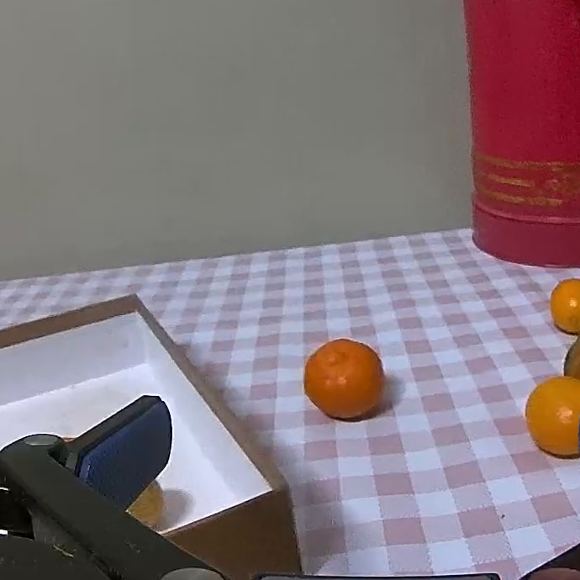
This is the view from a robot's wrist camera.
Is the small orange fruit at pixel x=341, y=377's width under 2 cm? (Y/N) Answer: N.
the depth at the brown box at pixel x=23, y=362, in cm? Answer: 32.0 cm.
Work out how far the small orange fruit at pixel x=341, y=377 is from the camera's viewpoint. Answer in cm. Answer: 29.0 cm.
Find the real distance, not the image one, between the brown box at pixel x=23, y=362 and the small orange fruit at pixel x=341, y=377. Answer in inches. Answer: 7.5 in.
